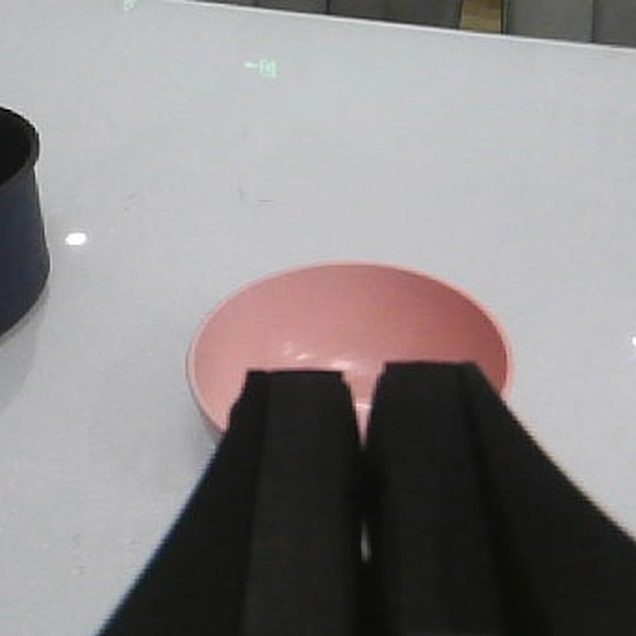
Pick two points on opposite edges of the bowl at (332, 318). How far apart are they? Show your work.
Physical size ≈ 13.5 cm
Edge pixels: (189, 349), (504, 341)
Size in the image = sqrt((504 - 189)^2 + (349 - 341)^2) = 315 px
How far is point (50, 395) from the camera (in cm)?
44.3
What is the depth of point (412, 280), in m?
0.438
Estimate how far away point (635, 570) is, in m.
0.076
